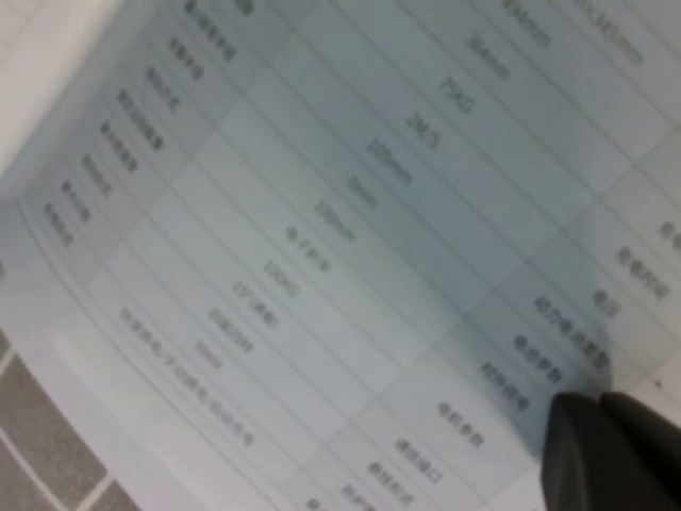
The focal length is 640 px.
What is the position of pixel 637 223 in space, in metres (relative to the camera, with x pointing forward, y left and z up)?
(0.124, -0.057, 0.009)

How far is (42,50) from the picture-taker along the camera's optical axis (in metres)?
0.159

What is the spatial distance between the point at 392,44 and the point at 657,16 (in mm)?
49

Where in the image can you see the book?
(320, 213)

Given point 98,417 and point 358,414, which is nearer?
point 358,414

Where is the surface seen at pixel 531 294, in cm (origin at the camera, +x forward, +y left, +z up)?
(13.1, -3.9, -0.5)

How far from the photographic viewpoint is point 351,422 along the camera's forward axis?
14.5 centimetres

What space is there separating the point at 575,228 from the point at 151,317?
9.8 centimetres

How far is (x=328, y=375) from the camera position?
0.145m

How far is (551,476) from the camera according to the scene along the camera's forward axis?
113 mm

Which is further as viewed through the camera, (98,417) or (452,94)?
(98,417)

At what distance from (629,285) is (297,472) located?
0.083 m

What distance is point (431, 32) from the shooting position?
0.129 metres

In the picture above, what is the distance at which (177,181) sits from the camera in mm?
150

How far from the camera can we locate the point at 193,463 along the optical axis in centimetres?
16.0

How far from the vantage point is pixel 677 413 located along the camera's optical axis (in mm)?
127

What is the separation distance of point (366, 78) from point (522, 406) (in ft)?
0.247

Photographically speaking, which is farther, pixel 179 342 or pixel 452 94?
pixel 179 342
